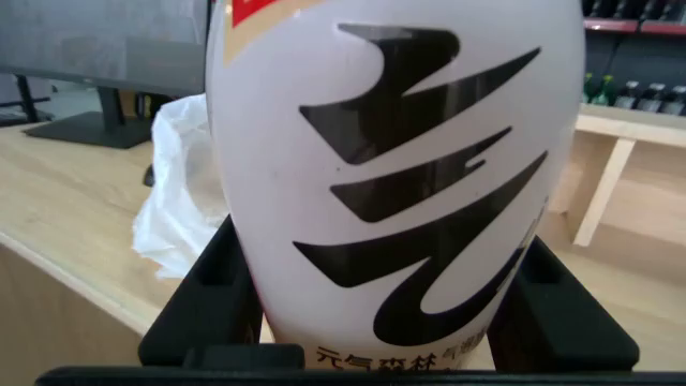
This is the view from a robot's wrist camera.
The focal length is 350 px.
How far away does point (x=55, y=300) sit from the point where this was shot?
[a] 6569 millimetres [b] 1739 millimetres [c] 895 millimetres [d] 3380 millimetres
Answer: [c] 895 millimetres
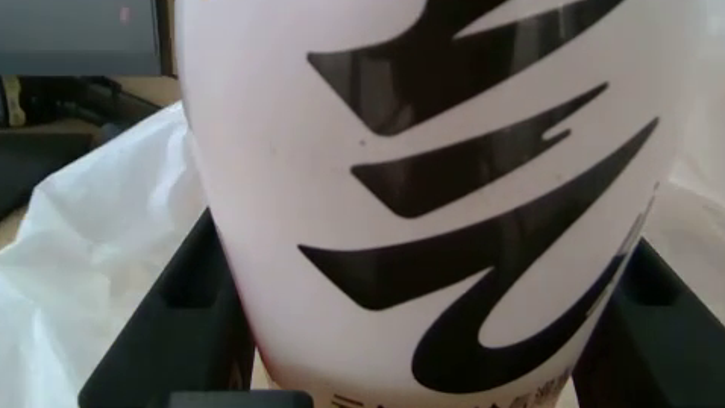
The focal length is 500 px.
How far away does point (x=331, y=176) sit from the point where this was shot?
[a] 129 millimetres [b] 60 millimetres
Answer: [b] 60 millimetres
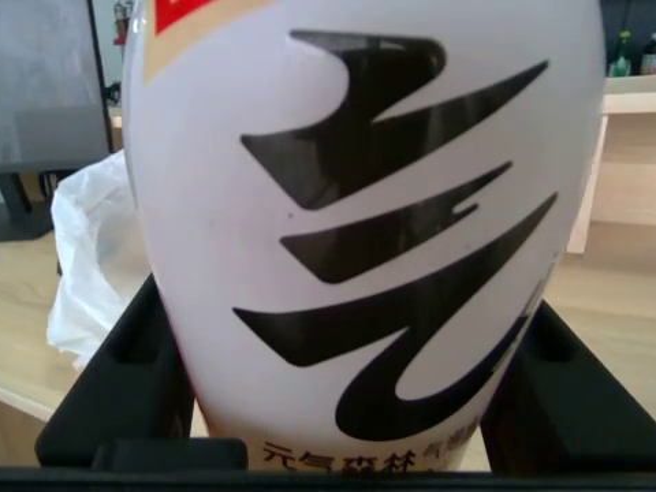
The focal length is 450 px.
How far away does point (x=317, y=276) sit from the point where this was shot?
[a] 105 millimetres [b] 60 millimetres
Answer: [b] 60 millimetres
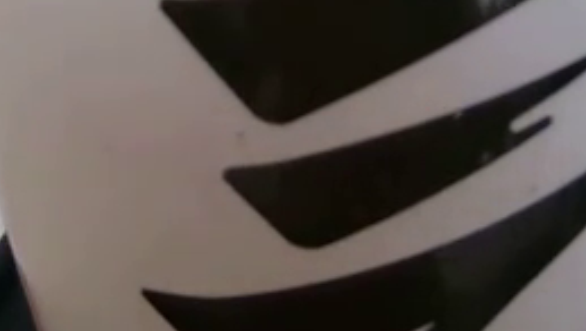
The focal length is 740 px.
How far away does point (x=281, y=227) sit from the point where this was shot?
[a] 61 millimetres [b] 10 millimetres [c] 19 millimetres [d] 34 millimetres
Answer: [a] 61 millimetres
